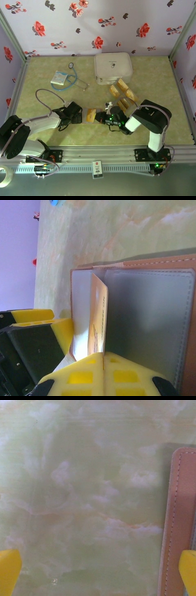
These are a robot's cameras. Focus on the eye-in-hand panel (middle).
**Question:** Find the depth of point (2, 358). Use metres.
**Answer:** About 0.135 m from the camera.

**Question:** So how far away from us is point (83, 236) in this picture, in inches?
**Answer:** I'd estimate 7.2 in.

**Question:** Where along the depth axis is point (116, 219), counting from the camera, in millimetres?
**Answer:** Roughly 125 mm.

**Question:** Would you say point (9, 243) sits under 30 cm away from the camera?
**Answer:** No

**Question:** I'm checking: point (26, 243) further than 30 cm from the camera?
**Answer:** Yes

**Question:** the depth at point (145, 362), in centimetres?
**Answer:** Its depth is about 9.0 cm.

